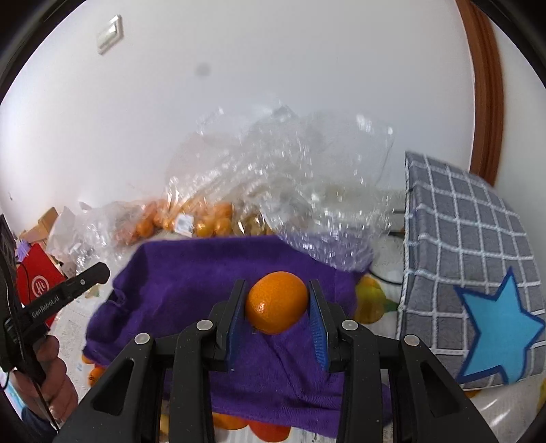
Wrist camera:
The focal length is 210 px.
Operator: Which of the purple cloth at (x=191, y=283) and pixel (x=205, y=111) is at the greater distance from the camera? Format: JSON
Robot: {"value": "pixel (x=205, y=111)"}
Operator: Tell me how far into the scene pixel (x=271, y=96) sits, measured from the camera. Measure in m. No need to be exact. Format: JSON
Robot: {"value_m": 0.32}
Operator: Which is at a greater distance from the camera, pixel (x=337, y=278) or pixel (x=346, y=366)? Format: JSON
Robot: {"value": "pixel (x=337, y=278)"}
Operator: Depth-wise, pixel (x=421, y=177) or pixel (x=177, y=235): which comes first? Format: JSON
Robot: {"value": "pixel (x=421, y=177)"}
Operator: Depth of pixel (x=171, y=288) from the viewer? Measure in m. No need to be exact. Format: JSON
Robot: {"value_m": 0.27}
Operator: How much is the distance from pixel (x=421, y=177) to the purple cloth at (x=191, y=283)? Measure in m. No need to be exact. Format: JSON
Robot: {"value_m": 0.36}
